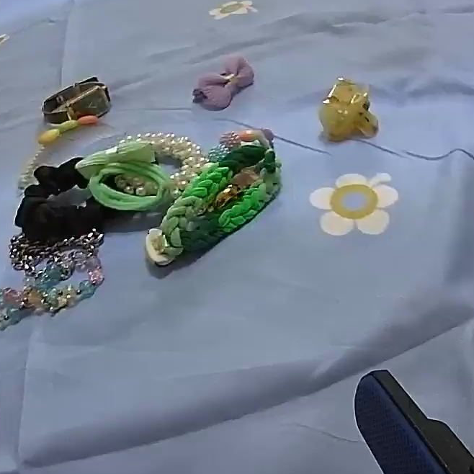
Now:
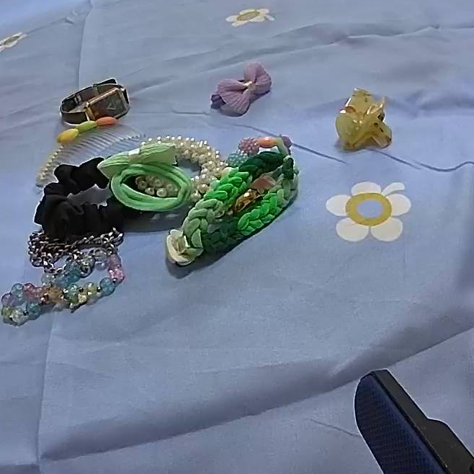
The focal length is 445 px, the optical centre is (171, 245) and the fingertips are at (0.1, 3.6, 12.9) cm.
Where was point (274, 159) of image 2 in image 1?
[255, 153]
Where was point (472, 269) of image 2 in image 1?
[462, 260]
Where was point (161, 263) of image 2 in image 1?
[141, 263]
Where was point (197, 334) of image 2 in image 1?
[177, 336]
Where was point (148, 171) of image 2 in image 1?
[126, 169]
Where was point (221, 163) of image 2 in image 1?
[202, 159]
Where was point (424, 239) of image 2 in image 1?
[412, 231]
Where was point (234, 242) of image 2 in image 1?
[215, 240]
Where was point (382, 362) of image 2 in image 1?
[371, 362]
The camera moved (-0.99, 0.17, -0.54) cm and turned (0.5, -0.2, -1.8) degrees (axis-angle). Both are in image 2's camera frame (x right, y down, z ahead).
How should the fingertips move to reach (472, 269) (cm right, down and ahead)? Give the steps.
In image 1: (462, 260)
Lens distortion: too large to triangulate
Depth ≈ 18.0 cm
Right of the camera ≈ 14.6 cm
Down from the camera ≈ 1.1 cm
Offset = (right, down, depth) − fingertips = (14.6, 1.1, 18.0) − (0.1, 3.6, 12.9) = (14.5, -2.5, 5.1) cm
Between the fingers? no
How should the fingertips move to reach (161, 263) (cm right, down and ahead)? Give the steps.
In image 1: (141, 263)
Lens distortion: small
Corrected for the turn = (141, 263) rotated by (-0.5, 0.2, 1.8) degrees = (142, 266)
Disparity in x = 142 − 161 = -19 px
Pixels from centre = 142 − 171 = -29 px
Depth = (focal length × move right − pixels from centre × move ahead) ÷ disparity = (445 × (-0.99) − (-29) × (-0.54)) ÷ (-19) = (-440.55 − 15.66) ÷ (-19) = -456.21 ÷ (-19) = 24.0 cm
Right of the camera = (x − centre x) × depth ÷ focal length = (161 − 171) × 24.0 ÷ 445 = -0.5 cm
Down from the camera = (y − centre y) × depth ÷ focal length = (263 − 245) × 24.0 ÷ 445 = 1.0 cm
Offset = (right, down, depth) − fingertips = (-0.5, 1.0, 24.0) − (0.1, 3.6, 12.9) = (-0.6, -2.6, 11.1) cm
Between the fingers? no
